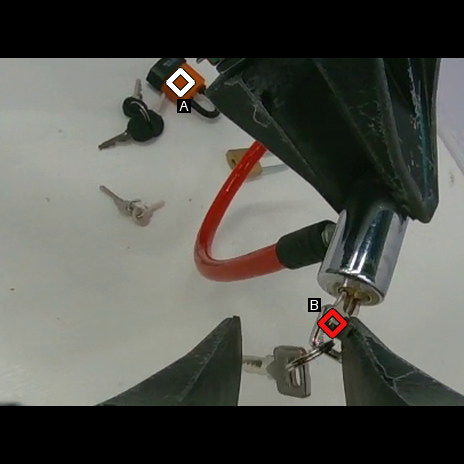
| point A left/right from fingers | left by 4 inches |
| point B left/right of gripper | right |
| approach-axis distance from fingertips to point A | 13 inches |
